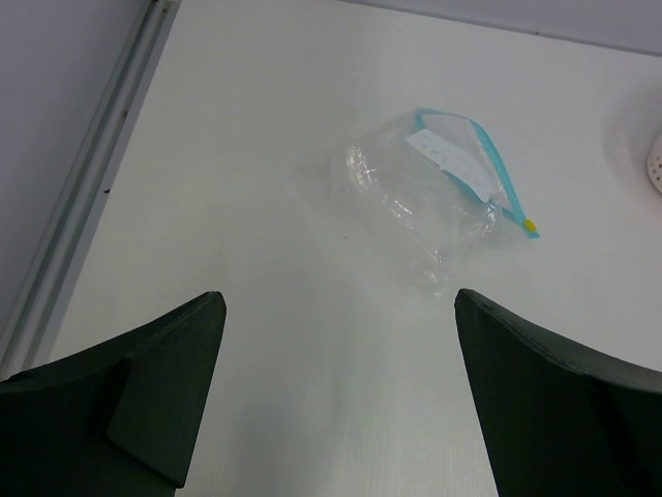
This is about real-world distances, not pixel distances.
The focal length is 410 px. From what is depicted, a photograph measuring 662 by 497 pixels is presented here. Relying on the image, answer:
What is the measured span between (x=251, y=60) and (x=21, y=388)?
0.57 meters

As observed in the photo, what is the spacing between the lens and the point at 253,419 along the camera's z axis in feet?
1.23

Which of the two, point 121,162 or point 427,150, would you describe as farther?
point 121,162

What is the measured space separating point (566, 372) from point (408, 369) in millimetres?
345

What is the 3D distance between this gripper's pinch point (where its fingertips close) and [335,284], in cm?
28.5

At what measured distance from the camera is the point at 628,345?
440mm

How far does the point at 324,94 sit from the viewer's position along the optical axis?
0.54 metres

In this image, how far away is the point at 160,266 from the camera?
42.2 centimetres

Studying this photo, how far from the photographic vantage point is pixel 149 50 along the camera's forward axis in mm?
551

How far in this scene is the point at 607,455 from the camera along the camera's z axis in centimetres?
6.5

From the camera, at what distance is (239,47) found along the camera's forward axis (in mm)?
559

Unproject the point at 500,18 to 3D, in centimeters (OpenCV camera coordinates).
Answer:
(26.0, -36.6, 63.4)

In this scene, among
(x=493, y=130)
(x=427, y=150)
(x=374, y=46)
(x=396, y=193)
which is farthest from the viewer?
(x=374, y=46)

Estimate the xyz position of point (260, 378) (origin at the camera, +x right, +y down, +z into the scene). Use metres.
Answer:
(-0.073, 0.124, 0.388)

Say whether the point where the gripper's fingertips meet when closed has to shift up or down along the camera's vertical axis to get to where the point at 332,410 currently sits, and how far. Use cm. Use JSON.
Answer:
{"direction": "down", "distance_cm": 13.4}

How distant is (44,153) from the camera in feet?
1.47

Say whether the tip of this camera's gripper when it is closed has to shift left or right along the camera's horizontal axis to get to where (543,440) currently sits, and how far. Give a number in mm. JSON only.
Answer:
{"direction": "right", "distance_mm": 43}

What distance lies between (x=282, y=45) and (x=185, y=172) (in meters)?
0.24

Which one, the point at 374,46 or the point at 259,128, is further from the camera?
the point at 374,46

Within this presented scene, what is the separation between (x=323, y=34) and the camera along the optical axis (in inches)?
23.05

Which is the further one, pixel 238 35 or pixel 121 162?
pixel 238 35

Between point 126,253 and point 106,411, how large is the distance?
0.39 meters

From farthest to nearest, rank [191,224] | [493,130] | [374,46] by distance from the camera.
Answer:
[374,46] > [493,130] > [191,224]

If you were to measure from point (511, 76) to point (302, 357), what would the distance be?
0.50 meters

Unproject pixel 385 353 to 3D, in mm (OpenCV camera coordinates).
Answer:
(50, 106, 410)

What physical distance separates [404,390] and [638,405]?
0.36m

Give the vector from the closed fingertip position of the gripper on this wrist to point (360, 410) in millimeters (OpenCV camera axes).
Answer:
(22, 135, 237)
